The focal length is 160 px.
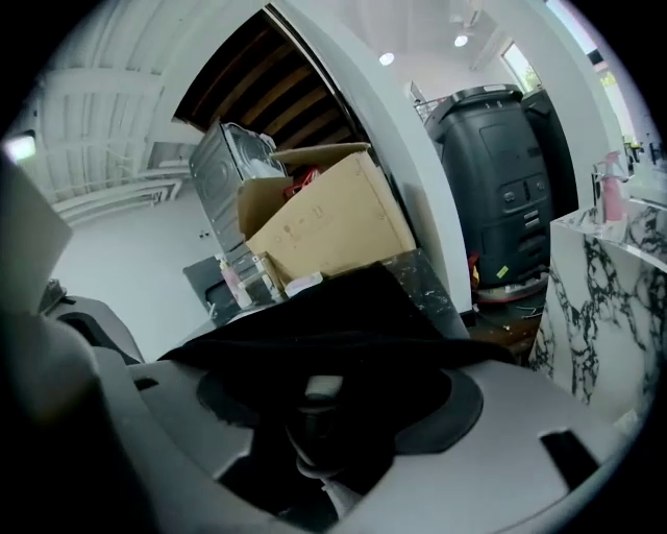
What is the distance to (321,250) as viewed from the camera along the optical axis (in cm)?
48.5

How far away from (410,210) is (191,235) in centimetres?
282.5

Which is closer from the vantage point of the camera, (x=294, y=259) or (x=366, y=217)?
(x=366, y=217)

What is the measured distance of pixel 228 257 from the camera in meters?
1.02

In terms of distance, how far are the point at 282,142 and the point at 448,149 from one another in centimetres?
177.2

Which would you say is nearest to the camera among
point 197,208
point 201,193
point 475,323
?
point 475,323

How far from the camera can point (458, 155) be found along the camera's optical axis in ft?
1.72

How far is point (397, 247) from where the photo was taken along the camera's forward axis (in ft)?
1.36

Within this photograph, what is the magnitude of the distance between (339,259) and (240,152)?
95.3 centimetres

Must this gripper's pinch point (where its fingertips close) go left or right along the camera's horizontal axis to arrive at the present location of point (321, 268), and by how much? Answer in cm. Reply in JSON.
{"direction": "left", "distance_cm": 3.3}

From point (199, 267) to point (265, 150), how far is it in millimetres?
1767

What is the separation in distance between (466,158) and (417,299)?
0.75 meters

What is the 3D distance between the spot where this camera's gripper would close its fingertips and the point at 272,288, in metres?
0.51

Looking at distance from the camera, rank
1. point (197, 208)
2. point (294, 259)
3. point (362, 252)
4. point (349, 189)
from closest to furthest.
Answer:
point (349, 189) → point (362, 252) → point (294, 259) → point (197, 208)

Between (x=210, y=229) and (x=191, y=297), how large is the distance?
1112 mm

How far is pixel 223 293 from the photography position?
1.95 m

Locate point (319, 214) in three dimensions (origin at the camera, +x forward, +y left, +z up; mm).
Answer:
(425, 39, 134)

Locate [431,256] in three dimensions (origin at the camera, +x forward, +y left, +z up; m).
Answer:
(0.836, -0.577, 0.038)

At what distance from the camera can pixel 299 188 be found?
79.0 cm

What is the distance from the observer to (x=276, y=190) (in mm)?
731

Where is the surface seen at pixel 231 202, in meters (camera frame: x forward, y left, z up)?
(0.850, 0.634, 0.372)

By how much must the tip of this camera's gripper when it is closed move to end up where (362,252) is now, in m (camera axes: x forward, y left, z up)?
(0.345, -0.090, 0.081)

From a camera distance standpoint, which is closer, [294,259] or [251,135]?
[294,259]

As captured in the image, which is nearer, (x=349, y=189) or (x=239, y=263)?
(x=349, y=189)

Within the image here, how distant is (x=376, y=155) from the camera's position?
1.90 metres

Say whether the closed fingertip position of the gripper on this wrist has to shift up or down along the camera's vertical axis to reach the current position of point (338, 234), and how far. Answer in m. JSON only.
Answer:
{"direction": "up", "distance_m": 0.134}

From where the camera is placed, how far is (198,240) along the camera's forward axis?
1953mm
